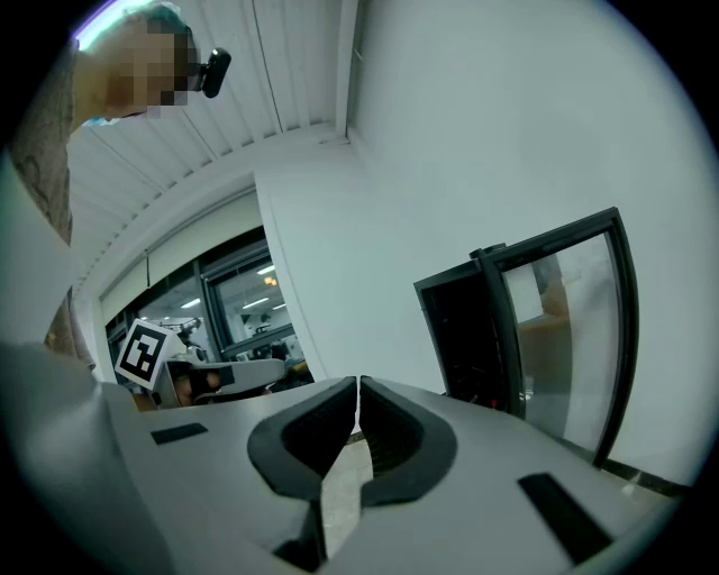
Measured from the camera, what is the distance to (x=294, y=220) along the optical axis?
1.279 metres

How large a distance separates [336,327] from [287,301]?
0.412 meters

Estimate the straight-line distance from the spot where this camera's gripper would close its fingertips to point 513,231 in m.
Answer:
0.760

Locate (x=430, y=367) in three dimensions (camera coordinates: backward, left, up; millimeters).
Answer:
(-1227, -565, -614)

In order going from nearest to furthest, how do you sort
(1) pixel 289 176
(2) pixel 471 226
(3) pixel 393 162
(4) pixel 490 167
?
1. (4) pixel 490 167
2. (2) pixel 471 226
3. (3) pixel 393 162
4. (1) pixel 289 176

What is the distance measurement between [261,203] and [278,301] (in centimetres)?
90.7

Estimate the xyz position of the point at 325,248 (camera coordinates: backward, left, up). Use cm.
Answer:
(-126.7, 26.4, 32.1)

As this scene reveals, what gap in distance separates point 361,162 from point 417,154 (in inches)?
31.54

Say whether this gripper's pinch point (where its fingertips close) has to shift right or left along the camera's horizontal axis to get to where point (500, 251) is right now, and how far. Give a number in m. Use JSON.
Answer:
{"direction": "right", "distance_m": 0.267}

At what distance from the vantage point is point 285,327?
143.5cm

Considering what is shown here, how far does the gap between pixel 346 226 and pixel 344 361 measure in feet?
3.393

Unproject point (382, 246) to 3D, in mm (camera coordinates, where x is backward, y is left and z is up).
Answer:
(-1300, -179, 346)

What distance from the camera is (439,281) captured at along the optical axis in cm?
48.2

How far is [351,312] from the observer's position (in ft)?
4.020

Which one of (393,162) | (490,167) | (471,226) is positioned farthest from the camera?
(393,162)

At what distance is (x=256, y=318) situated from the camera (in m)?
1.511

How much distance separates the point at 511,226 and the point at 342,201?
3.998ft

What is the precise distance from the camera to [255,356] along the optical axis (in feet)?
4.672

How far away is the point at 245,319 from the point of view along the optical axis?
150.6 cm

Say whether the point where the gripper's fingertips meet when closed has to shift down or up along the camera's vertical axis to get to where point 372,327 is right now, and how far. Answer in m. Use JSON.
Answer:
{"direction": "down", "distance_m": 0.217}

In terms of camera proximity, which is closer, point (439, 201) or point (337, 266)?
point (439, 201)

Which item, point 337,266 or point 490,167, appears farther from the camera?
point 337,266

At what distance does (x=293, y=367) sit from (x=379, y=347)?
0.879 metres

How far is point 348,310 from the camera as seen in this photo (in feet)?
4.021

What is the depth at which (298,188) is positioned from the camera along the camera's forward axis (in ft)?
4.332

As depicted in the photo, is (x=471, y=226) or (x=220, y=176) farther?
(x=220, y=176)

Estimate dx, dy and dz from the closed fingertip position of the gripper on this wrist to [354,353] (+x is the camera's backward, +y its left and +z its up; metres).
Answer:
(-1.089, 0.031, -0.403)
